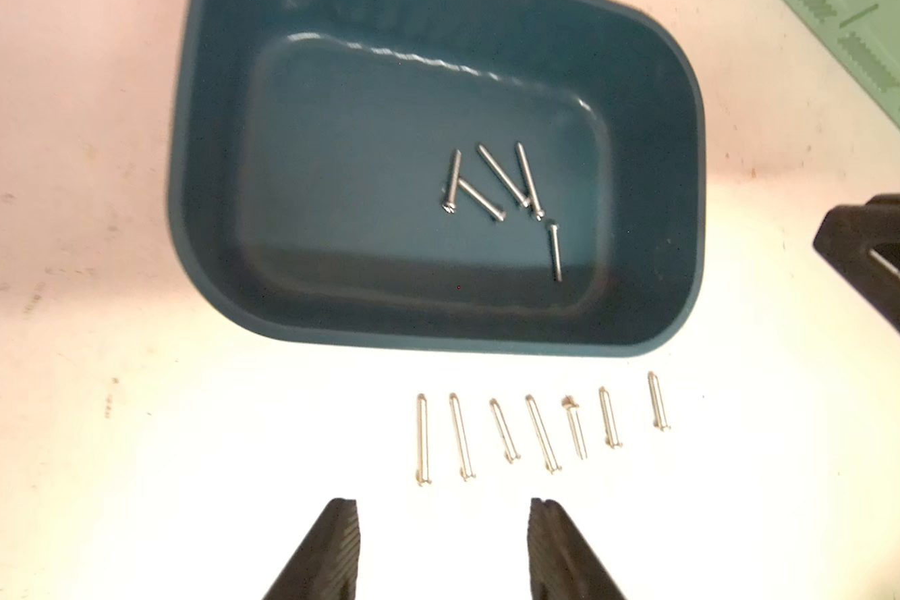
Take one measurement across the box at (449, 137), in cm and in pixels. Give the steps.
Physical span ≈ 24.8 cm
Edge pixels: (174, 117), (704, 156)
Span in the image = √((704 - 174)² + (156 - 117)²) = 531 px
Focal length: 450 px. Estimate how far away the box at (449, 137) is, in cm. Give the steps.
Distance from the camera = focal length · physical span / span in the image = 450 · 24.8 / 531 = 21.0 cm
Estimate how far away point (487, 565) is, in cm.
25.2
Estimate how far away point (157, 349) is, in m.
0.21
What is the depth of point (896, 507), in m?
0.35
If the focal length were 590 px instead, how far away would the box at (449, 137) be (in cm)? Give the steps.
Distance from the camera = focal length · physical span / span in the image = 590 · 24.8 / 531 = 27.6 cm
